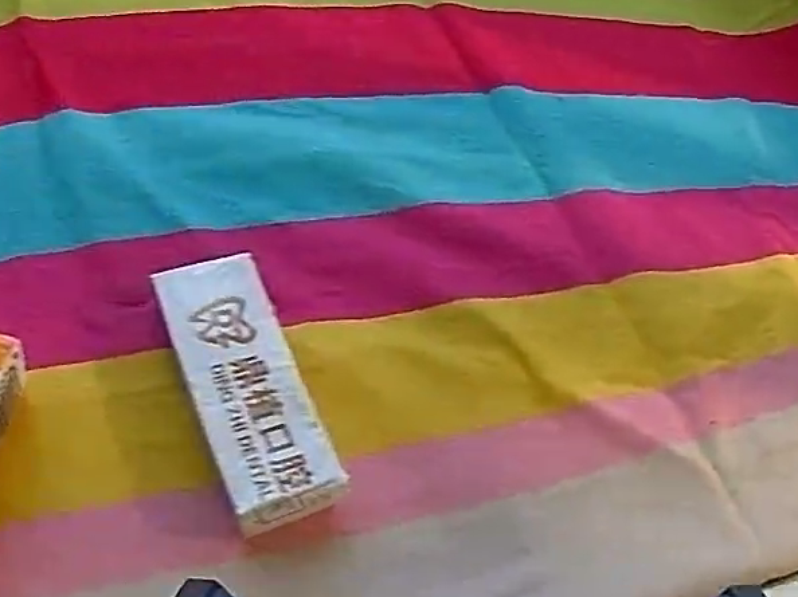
striped cloth position in the image: column 349, row 52
can see the long white box: True
